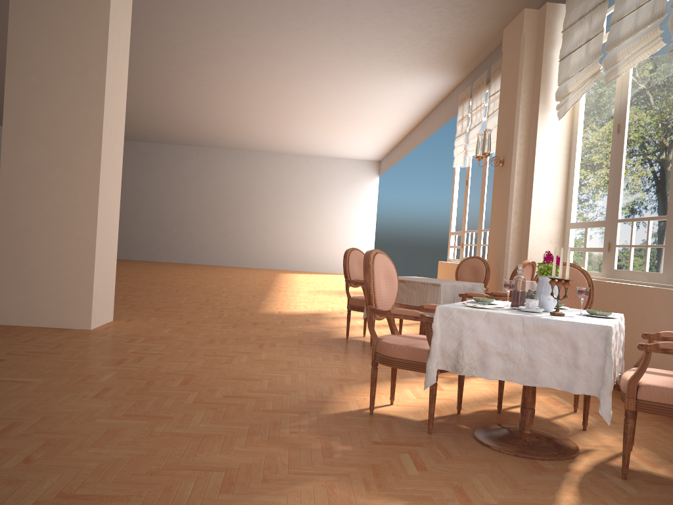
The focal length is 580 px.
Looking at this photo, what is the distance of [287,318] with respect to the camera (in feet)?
23.7

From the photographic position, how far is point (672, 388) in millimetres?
2467

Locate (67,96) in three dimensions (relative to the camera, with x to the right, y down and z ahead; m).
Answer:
(-2.47, -1.49, 5.35)

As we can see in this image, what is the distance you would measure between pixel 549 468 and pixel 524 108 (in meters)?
4.20

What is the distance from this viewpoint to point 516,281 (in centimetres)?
291

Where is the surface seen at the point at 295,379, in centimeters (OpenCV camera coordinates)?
(-28, 82, 400)

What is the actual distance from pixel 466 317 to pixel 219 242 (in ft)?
58.5

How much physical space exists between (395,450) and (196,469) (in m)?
0.92

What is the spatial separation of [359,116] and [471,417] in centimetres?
1114

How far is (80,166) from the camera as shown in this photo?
538cm

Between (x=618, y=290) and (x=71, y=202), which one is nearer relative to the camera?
(x=618, y=290)

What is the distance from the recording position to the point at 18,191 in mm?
5340

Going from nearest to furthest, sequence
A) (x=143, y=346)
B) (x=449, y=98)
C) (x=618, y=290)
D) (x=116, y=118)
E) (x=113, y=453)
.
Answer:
(x=113, y=453) < (x=618, y=290) < (x=143, y=346) < (x=116, y=118) < (x=449, y=98)

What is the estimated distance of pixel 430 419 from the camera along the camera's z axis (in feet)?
9.81

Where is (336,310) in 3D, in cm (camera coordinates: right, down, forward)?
(0, 74, 849)

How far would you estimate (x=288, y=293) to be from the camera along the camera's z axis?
10.8 metres

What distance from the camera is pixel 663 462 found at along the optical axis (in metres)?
2.81

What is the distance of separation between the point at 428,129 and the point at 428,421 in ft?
34.9

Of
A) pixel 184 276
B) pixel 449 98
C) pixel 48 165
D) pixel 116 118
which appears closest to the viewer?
pixel 48 165

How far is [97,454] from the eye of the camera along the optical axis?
2426 mm

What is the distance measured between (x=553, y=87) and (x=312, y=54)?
4.75 m

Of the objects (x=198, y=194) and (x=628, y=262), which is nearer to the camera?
(x=628, y=262)
